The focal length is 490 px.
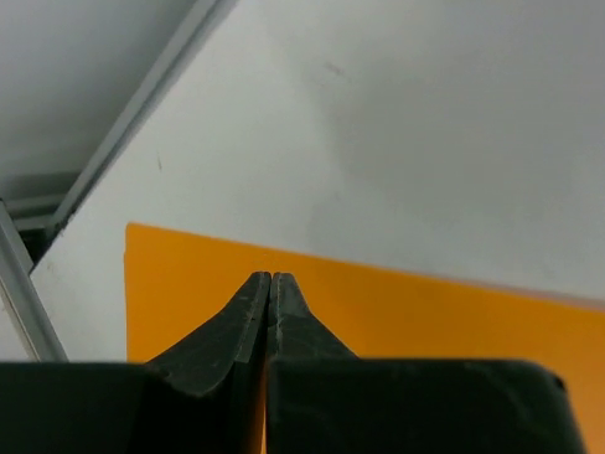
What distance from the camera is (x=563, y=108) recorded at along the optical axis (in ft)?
0.465

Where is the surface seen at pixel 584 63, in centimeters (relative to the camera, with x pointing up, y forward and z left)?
(4.6, 13.7, -7.9)

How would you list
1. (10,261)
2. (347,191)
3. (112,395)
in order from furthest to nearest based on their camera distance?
1. (10,261)
2. (347,191)
3. (112,395)

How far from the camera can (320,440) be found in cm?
3.1

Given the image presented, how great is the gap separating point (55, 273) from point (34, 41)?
0.150 m

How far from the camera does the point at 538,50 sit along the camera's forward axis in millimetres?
143

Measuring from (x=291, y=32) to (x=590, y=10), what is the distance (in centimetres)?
10.1

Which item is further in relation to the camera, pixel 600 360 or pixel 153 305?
pixel 153 305

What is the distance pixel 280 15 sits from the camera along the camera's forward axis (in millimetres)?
191

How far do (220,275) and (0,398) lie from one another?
19.8cm

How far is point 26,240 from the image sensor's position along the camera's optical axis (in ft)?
1.287

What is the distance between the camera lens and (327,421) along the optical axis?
32 millimetres

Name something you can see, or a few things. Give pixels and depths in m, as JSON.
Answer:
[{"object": "file", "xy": [446, 323], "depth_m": 0.168}, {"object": "metal rail", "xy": [6, 285], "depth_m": 0.353}]

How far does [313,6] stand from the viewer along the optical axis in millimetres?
182

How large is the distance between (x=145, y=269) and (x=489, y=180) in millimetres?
183

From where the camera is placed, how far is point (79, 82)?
1.132 ft

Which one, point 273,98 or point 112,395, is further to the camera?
point 273,98

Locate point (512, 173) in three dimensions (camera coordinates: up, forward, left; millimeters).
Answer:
(17, 152, -65)
